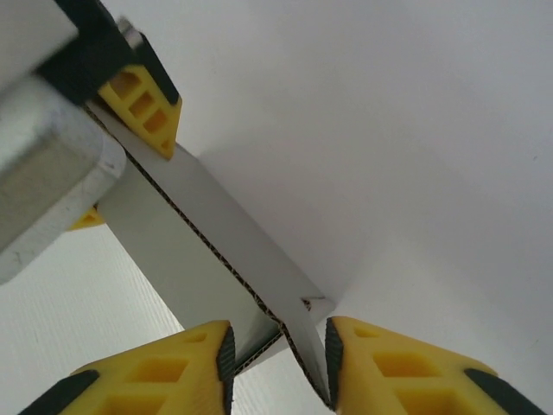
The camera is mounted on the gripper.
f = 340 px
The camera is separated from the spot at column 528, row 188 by 19.8 centimetres.
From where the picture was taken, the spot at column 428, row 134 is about 22.0 centimetres away.
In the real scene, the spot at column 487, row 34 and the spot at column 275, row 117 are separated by 15.4 centimetres, point to point.
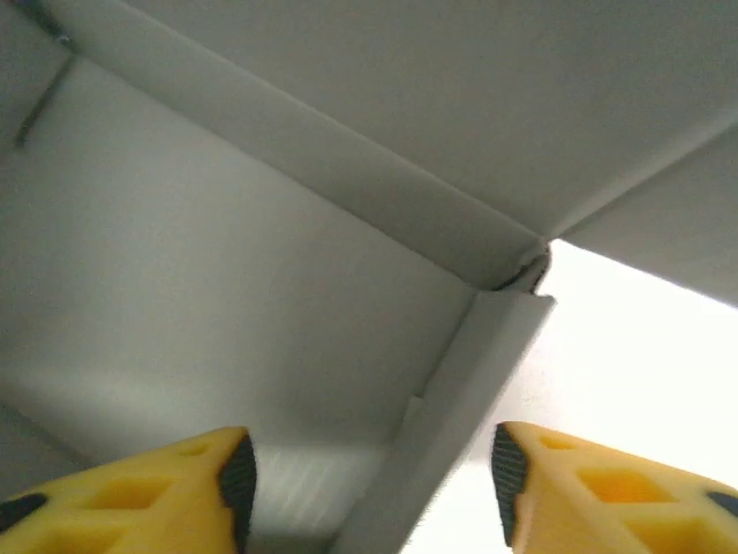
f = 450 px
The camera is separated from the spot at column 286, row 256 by 13.9 centimetres.
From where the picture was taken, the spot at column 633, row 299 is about 12.7 centimetres away.
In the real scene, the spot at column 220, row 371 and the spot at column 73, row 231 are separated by 6.6 centimetres, point to point.
